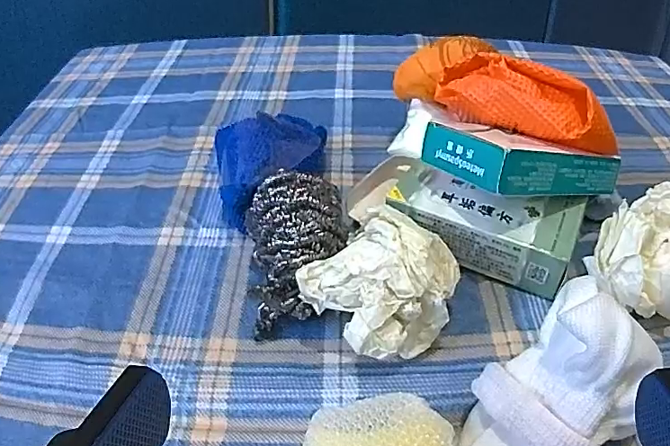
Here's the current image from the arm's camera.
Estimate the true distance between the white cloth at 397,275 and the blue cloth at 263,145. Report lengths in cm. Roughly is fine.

Between the white cloth at 397,275 and the blue cloth at 263,145, the distance is 11 cm.

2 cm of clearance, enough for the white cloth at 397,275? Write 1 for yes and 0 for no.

0

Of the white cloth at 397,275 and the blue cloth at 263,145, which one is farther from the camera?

Given the blue cloth at 263,145 and the white cloth at 397,275, the farther one from the lens is the blue cloth.

